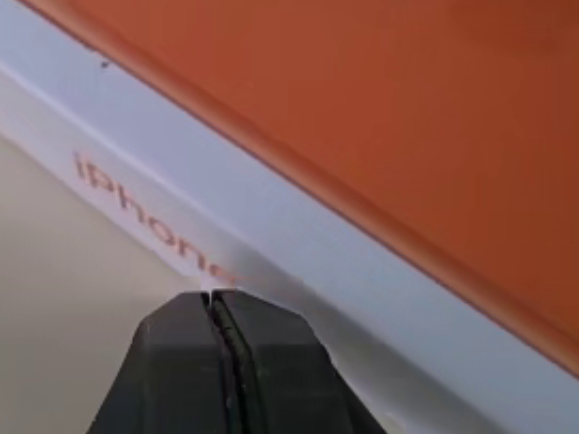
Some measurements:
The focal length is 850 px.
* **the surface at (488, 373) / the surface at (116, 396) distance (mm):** 37
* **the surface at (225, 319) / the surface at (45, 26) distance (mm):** 44
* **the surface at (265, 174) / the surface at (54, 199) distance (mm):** 40
